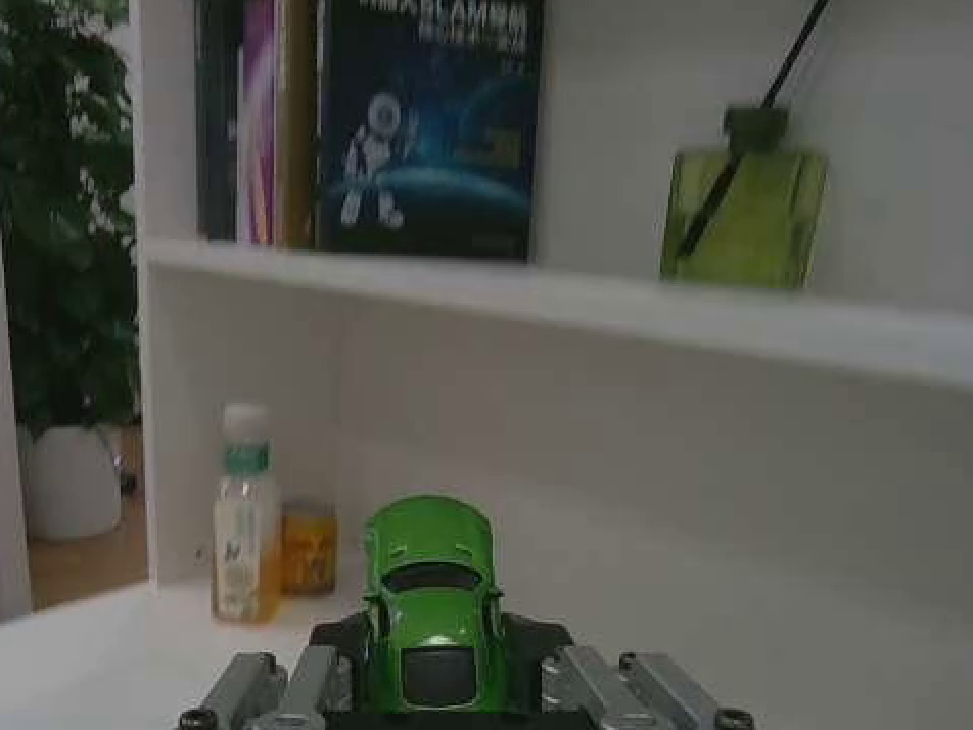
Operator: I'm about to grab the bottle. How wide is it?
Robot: 0.058 metres.
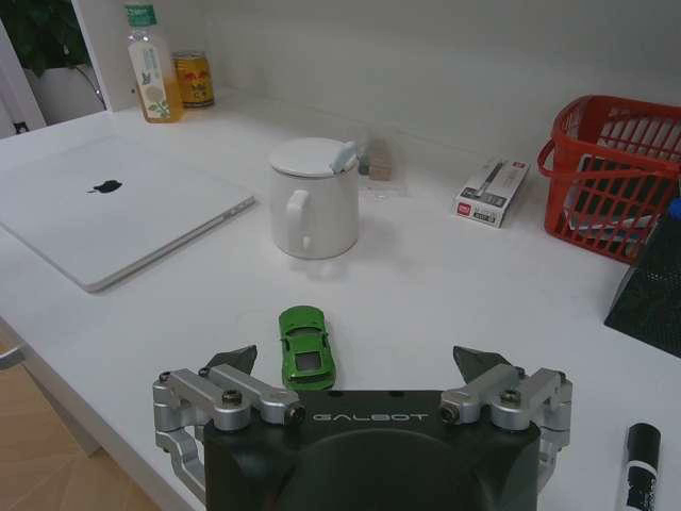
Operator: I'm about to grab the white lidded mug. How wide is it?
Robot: 0.087 metres.
